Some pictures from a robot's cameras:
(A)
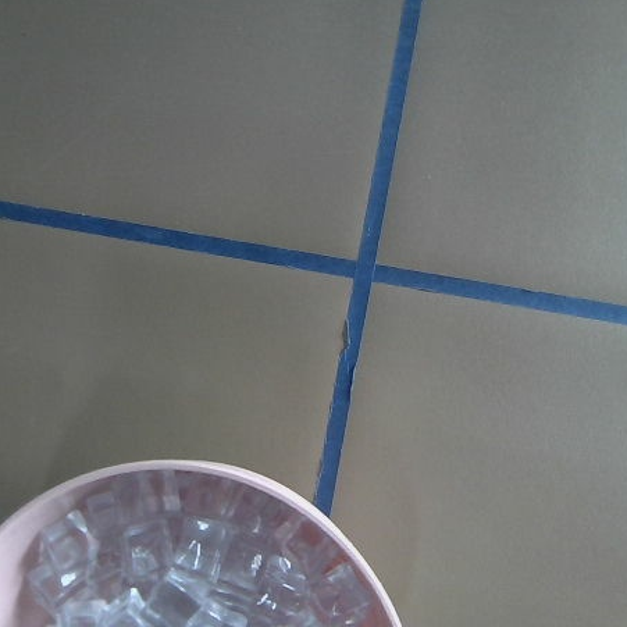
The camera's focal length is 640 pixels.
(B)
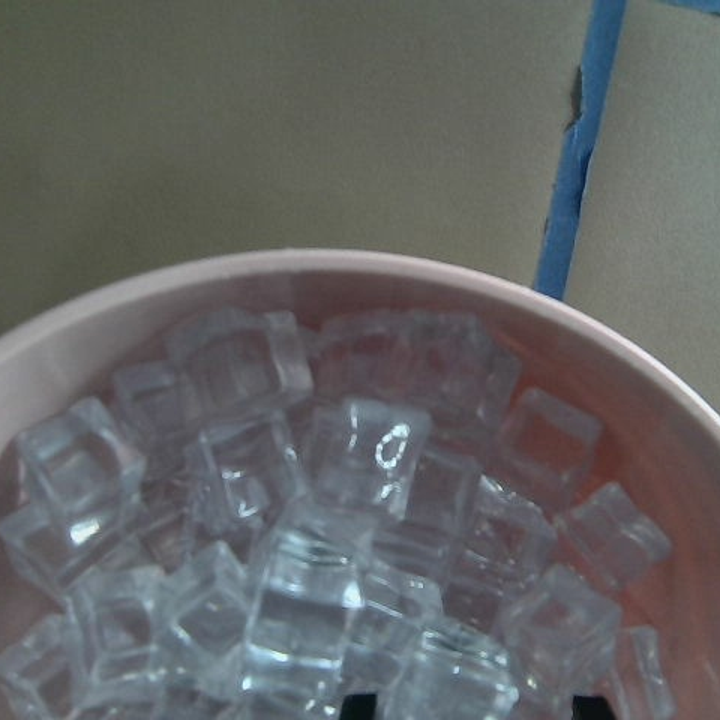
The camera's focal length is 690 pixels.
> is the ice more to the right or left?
right
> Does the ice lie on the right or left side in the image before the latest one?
left
